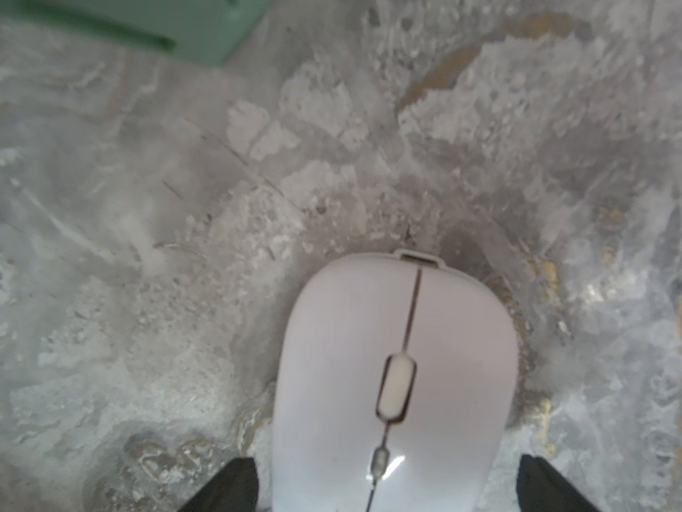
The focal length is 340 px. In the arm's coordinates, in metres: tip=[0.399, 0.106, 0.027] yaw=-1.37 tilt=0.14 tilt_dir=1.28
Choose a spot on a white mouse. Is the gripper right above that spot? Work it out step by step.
White mouse: pixel (391, 415)
Spot straight below the gripper: (391, 475)
Error right in the picture ≈ 0.002 m
Error up in the picture ≈ 0.028 m
Picture right, in the arm's axes = (cos(yaw), sin(yaw)) = (cos(-1.37), sin(-1.37)) = (0.199, -0.980)
Picture up, in the arm's axes = (-sin(yaw), cos(yaw)) = (0.980, 0.199)
Move = error right × picture right + error up × picture up = 0.002 × (0.199, -0.980) + 0.028 × (0.980, 0.199) = (0.028, 0.004) m
Target = tip + move = (0.399, 0.106) + (0.028, 0.004) = (0.427, 0.110) m
Distance to move = √(0.028² + 0.004²) = 0.028 m
Lined up (within 0.02 m)? 0.028 ≥ 0.02, so no
